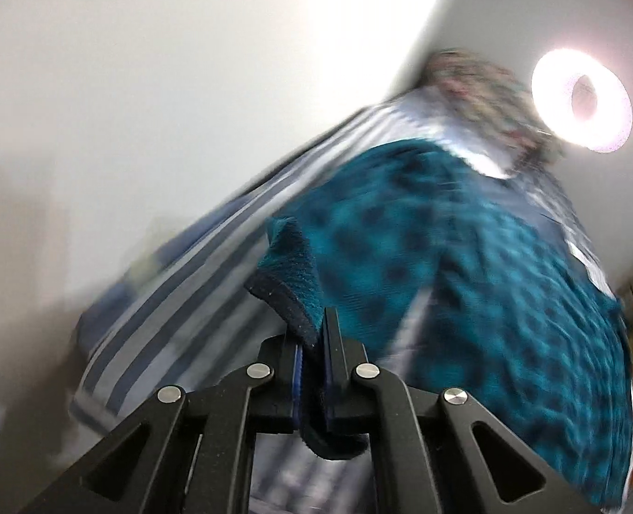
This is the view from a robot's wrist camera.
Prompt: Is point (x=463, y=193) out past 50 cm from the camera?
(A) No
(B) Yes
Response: A

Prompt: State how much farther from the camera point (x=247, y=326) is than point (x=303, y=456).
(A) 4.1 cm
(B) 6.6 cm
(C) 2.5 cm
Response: A

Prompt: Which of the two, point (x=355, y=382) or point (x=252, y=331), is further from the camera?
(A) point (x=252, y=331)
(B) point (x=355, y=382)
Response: A

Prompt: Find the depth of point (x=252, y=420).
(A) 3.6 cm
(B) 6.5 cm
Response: B

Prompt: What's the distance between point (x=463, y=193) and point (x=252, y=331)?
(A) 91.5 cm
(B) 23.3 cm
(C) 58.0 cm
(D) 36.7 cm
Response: D

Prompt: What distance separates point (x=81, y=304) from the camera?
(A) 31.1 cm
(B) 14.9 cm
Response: B

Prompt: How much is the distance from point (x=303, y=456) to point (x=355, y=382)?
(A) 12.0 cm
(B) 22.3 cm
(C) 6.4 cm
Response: A

